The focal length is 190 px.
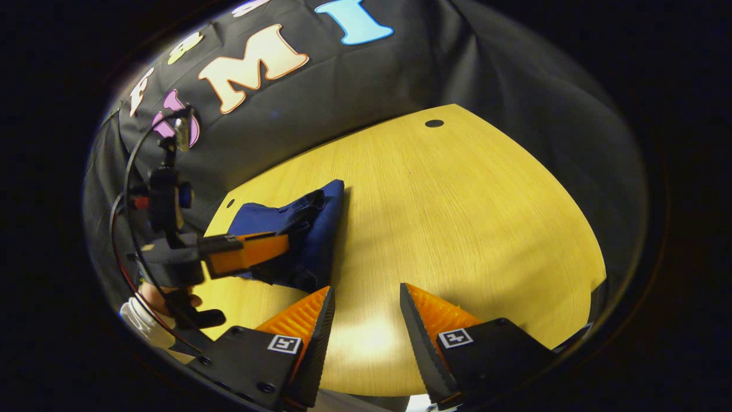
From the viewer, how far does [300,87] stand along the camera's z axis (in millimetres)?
401

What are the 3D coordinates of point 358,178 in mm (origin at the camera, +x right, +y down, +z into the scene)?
(-16, -66, 388)

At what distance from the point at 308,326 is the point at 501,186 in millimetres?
319

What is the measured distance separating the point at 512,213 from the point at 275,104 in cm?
62.3

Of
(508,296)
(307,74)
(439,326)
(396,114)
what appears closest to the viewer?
(439,326)

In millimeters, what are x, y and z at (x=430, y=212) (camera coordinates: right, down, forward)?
(96, 11, 267)

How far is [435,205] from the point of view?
0.891 feet

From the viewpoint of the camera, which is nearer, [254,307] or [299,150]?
[254,307]

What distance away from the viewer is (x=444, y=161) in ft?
1.07

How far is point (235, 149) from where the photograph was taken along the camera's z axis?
20.05 inches

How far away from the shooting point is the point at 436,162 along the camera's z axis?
334 millimetres

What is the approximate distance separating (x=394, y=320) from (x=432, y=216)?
169 mm

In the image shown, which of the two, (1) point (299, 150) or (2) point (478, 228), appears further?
(1) point (299, 150)

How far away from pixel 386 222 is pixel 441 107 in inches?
19.12

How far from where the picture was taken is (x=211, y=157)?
49.9cm

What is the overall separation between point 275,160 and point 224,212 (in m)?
0.31

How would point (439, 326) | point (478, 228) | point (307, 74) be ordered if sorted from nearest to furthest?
1. point (439, 326)
2. point (478, 228)
3. point (307, 74)

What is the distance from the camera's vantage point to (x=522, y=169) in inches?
9.70

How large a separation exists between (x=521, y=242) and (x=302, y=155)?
0.63 m

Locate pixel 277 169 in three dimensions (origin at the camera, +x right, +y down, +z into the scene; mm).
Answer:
(-308, -146, 593)

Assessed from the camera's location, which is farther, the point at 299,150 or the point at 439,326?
the point at 299,150

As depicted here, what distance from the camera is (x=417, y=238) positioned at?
9.73 inches

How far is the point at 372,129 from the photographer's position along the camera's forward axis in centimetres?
52.7
